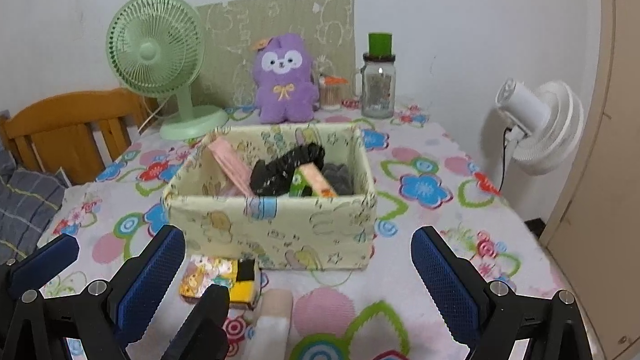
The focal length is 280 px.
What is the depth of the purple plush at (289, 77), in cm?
62.4
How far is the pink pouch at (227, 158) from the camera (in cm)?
35.6
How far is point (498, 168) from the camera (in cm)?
82.3
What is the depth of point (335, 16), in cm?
62.7
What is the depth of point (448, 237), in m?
0.283
